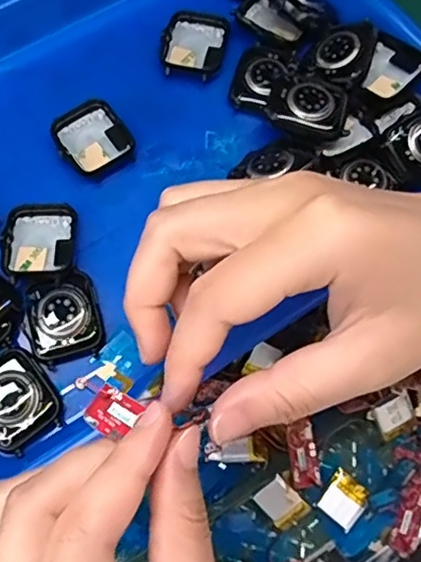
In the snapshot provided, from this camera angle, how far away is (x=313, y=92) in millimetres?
318

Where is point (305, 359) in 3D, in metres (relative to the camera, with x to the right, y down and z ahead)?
(0.030, 0.024, 0.189)

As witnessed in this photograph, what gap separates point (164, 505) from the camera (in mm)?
172

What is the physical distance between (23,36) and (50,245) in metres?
0.143

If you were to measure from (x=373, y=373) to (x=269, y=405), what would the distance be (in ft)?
0.111

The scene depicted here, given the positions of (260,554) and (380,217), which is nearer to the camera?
(380,217)

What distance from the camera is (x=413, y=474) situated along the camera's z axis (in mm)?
285

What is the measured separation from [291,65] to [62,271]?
0.579ft

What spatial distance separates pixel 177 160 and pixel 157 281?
0.151 meters

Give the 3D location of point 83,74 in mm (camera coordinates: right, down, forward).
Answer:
(-75, -122, 334)

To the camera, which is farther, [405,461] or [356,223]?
[405,461]

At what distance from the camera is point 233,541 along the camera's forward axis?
281 mm

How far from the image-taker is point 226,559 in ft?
0.909

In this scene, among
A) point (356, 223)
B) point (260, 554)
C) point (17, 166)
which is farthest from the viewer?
point (17, 166)

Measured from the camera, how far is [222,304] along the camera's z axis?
0.179 meters

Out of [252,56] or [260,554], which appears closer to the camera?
[260,554]

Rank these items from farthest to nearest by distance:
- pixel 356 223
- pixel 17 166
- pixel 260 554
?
pixel 17 166 > pixel 260 554 > pixel 356 223

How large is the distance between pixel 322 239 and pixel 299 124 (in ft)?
0.526

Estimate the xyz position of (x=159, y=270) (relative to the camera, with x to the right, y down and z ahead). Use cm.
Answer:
(-1.7, -0.4, 19.1)

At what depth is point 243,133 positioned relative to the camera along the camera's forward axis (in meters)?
0.329

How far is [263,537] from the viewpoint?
28.4 cm

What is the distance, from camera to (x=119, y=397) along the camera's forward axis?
7.51 inches

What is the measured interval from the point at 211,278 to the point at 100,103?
188 mm
